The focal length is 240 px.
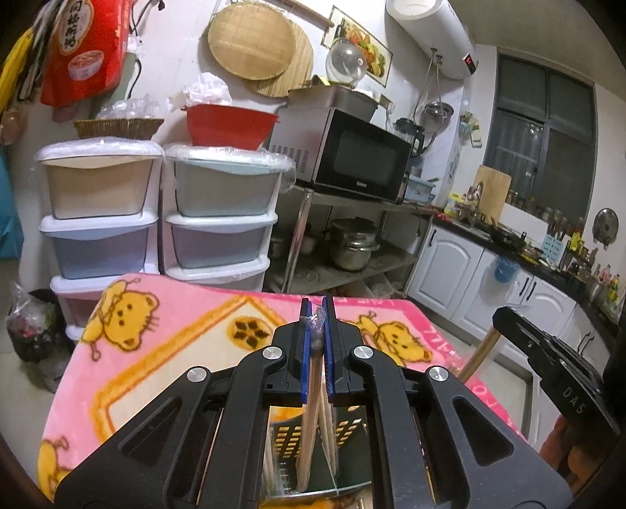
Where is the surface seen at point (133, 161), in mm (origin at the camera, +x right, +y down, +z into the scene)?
(-400, -196, 402)

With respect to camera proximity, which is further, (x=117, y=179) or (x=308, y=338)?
(x=117, y=179)

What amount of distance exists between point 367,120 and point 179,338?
2.908ft

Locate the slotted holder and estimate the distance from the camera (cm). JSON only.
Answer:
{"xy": [290, 439], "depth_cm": 18.4}

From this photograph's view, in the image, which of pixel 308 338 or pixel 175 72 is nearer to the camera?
pixel 308 338

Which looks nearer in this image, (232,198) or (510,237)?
(232,198)

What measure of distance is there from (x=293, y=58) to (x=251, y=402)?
111.9 centimetres

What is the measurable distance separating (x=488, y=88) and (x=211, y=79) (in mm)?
2316

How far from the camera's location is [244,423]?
0.049 m

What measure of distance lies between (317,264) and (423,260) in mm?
928

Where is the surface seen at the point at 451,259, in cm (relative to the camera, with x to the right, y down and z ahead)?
(94.5, 7.0, 145.3)

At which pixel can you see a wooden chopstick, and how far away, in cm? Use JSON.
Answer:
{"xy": [309, 423], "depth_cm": 10.7}

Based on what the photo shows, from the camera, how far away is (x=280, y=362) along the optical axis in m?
0.076

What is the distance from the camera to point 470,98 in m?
1.526

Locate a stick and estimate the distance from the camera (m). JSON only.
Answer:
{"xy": [477, 356], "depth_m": 0.157}

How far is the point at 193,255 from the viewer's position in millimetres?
620

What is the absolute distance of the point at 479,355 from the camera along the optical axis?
0.155 metres

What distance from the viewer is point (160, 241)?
22.74 inches

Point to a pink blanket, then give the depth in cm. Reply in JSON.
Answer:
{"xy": [176, 309], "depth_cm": 41.7}

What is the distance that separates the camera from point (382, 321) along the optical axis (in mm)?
558

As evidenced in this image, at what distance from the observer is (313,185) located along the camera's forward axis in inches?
29.93
